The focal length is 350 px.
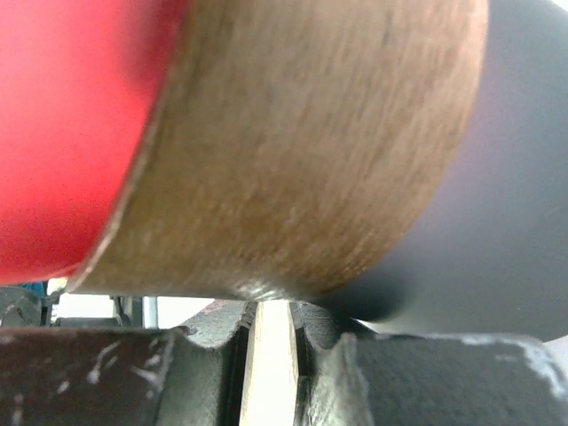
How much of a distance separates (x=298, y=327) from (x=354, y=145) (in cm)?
5.0

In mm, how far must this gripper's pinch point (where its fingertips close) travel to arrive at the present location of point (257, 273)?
81

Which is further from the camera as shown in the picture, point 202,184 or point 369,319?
point 369,319

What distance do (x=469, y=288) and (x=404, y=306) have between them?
15mm

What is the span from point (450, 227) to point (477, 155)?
1.5 cm

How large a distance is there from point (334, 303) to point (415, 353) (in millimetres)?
53

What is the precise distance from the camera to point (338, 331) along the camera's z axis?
0.074 metres

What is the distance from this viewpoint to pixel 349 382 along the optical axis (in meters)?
0.042

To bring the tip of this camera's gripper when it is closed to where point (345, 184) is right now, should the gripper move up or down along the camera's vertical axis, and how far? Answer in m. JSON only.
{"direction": "up", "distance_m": 0.025}

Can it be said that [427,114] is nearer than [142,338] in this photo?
No

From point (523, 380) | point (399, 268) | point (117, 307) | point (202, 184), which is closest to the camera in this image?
point (523, 380)

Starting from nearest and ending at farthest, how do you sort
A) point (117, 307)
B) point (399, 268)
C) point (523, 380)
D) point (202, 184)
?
point (523, 380)
point (202, 184)
point (399, 268)
point (117, 307)

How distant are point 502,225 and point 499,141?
0.017 metres

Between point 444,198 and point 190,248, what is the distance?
4.8 centimetres

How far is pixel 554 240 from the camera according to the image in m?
0.068

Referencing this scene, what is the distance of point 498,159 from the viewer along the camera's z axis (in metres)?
0.064

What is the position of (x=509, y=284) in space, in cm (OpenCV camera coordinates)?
(4.9, 1.5, 7.4)

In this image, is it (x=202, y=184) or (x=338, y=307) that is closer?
(x=202, y=184)

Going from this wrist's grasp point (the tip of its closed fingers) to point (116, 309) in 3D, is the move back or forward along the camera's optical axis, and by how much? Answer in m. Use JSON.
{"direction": "forward", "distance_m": 0.210}

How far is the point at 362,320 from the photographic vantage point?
91 mm

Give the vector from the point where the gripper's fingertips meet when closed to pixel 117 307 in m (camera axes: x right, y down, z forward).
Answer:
(-0.170, 0.076, 0.212)

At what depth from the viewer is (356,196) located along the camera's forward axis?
6.1 cm

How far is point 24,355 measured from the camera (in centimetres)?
3.2

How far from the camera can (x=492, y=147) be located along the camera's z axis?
0.207 feet

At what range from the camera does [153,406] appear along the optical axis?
3.0cm

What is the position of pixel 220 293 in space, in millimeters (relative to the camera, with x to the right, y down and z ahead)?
(-13, 16, 73)

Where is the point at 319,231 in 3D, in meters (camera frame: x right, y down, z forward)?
(0.006, 0.003, 0.063)
